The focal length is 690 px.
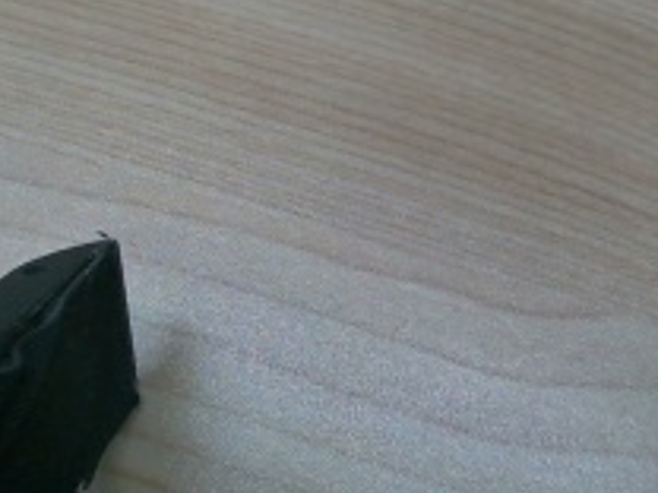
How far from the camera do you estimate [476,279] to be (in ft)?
0.34

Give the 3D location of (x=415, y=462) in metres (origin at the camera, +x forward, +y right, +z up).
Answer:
(0.093, 0.012, -0.029)

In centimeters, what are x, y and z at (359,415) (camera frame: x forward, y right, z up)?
(9.7, 0.4, -2.3)

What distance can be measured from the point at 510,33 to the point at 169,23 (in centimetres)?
6.3

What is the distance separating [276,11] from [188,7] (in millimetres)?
17

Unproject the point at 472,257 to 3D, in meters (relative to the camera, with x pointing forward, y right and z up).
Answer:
(0.105, 0.022, -0.002)

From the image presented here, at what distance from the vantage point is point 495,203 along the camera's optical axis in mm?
108

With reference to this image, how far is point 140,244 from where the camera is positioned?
11.1 centimetres

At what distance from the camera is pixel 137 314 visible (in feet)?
0.35

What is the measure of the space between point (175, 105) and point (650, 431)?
91 mm

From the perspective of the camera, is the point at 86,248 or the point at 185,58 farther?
the point at 185,58

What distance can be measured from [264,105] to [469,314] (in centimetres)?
5.0

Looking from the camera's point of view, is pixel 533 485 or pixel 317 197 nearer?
pixel 533 485

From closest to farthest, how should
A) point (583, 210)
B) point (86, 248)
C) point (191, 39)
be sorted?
point (86, 248) < point (583, 210) < point (191, 39)

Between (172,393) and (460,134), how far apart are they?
61 mm

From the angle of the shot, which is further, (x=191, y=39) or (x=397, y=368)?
(x=191, y=39)

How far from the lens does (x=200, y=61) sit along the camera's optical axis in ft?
0.41

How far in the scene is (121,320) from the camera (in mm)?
84

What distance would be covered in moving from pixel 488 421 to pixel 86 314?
5.4 centimetres

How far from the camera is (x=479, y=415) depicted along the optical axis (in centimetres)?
9.5

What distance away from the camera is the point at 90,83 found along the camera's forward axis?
0.12 metres

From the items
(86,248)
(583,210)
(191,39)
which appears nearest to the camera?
(86,248)

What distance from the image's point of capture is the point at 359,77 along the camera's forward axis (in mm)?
121
